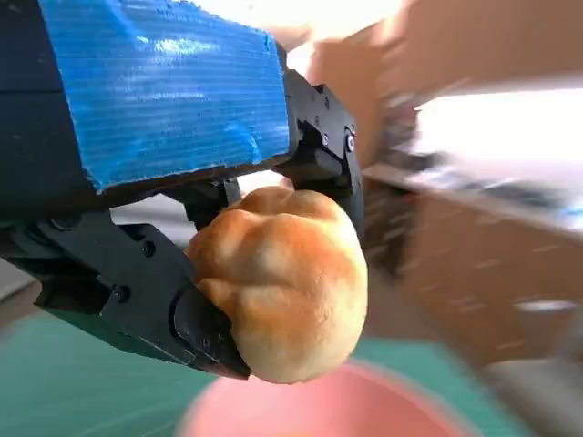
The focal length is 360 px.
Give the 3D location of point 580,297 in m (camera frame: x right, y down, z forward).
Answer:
(1.034, 0.273, 1.260)

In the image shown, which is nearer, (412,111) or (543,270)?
(543,270)

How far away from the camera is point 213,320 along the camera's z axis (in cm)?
9.6

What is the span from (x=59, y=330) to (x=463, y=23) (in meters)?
2.851

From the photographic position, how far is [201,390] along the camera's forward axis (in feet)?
1.239

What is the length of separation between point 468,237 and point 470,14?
153.3 cm

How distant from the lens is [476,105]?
2309 mm

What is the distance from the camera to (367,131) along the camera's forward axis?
3.181 meters

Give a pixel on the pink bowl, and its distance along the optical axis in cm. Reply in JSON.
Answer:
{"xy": [337, 414], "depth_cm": 28.9}

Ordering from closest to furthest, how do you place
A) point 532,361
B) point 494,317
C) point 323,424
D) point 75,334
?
point 323,424 < point 75,334 < point 532,361 < point 494,317

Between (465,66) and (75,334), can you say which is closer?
(75,334)

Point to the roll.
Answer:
(282, 278)

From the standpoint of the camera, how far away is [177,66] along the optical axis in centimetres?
6.3

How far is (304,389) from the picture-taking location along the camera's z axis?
0.950 feet

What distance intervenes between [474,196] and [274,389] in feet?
7.033

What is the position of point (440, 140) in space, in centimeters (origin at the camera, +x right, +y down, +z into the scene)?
(107.5, -57.4, 254.9)

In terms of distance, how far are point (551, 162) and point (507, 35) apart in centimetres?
82.7

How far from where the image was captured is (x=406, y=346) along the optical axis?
56.5 cm

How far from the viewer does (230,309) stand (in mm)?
101
